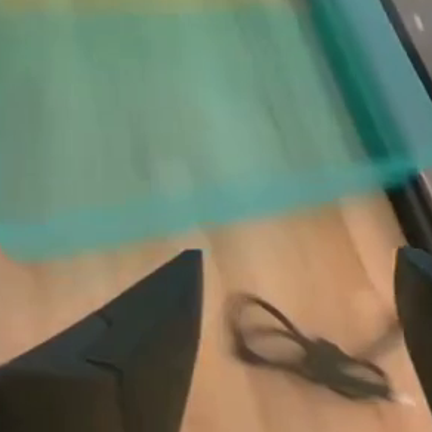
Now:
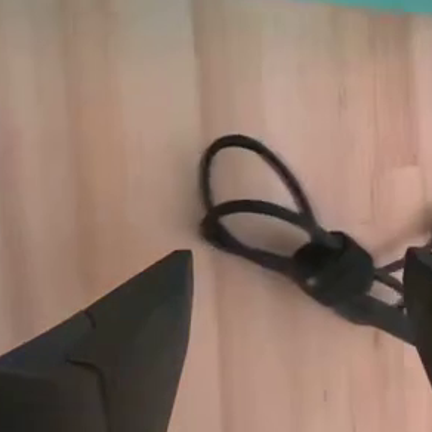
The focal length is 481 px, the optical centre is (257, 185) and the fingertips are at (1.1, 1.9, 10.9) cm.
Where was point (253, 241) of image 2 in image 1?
[272, 357]
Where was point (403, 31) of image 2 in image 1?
[337, 216]
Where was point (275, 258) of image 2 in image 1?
[288, 364]
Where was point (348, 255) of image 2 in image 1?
[322, 348]
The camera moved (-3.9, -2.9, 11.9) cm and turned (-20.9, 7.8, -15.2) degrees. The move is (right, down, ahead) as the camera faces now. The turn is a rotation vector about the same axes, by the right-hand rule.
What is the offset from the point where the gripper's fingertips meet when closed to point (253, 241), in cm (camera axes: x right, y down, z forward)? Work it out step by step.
Same point in image 1: (272, 357)
Lens distortion: small
With the camera's turn undone = (272, 357) rotated by (20.9, -7.8, 15.2) degrees = (187, 167)
Disparity in y = 167 - 241 = -74 px
Pixels from centre = 167 - 185 = -18 px
Depth = (focal length · move down - pixels from centre · move ahead) / disparity = (481 · (-2.9) - (-18) · 11.9) / (-74) = (-1394.9 - (-214.2)) / (-74) = -1180.7 / (-74) = 16.0 cm
Right of the camera = (x - centre x) · depth / focal length = (253 - 257) · 16.0 / 481 = -0.1 cm
Down from the camera = (y - centre y) · depth / focal length = (241 - 185) · 16.0 / 481 = 1.9 cm
Offset = (right, down, depth) - fingertips = (-0.1, 1.9, 16.0) - (1.1, 1.9, 10.9) = (-1.2, 0.0, 5.1) cm
Between the fingers? no
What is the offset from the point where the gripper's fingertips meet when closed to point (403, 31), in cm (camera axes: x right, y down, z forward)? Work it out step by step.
Same point in image 1: (337, 216)
Lens distortion: small
With the camera's turn undone = (337, 216) rotated by (20.9, -7.8, 15.2) degrees = (285, 51)
Disparity in x = 285 - 403 = -118 px
Pixels from centre = 285 - 257 = 28 px
Depth = (focal length · move right - pixels from centre · move ahead) / disparity = (481 · (-3.9) - 28 · 11.9) / (-118) = (-1875.9 - 333.2) / (-118) = -2209.1 / (-118) = 18.7 cm
Right of the camera = (x - centre x) · depth / focal length = (403 - 257) · 18.7 / 481 = 5.7 cm
Down from the camera = (y - centre y) · depth / focal length = (31 - 185) · 18.7 / 481 = -6.0 cm
Offset = (right, down, depth) - fingertips = (5.7, -6.0, 18.7) - (1.1, 1.9, 10.9) = (4.6, -7.9, 7.8) cm
Between the fingers? no
